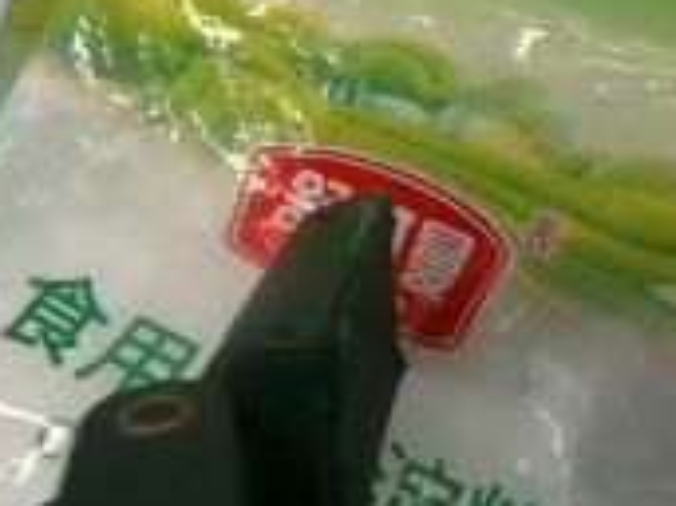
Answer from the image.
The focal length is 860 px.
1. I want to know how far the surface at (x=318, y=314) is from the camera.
The surface at (x=318, y=314) sits about 8 centimetres away.
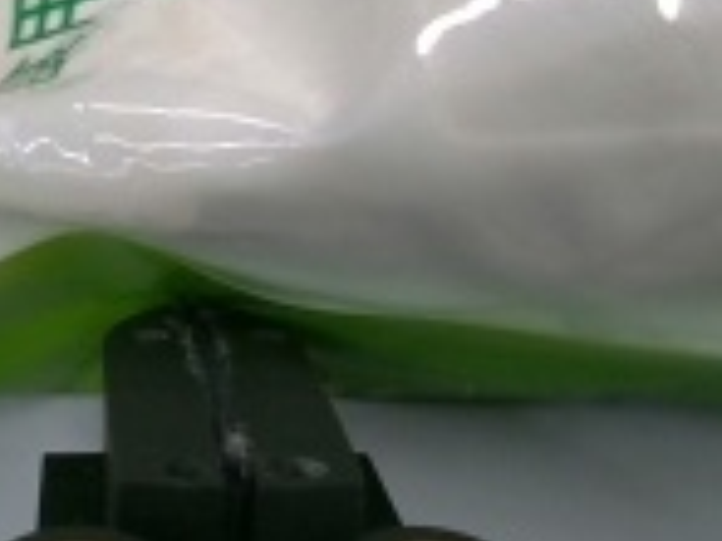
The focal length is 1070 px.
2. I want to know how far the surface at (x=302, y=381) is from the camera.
The surface at (x=302, y=381) sits about 9 centimetres away.
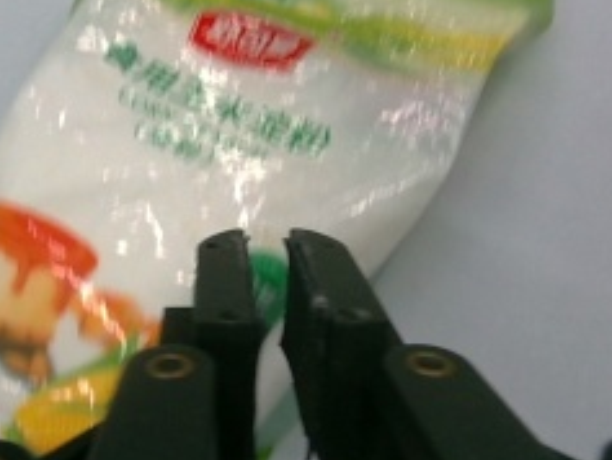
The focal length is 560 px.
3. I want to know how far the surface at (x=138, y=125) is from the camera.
The surface at (x=138, y=125) sits about 16 centimetres away.
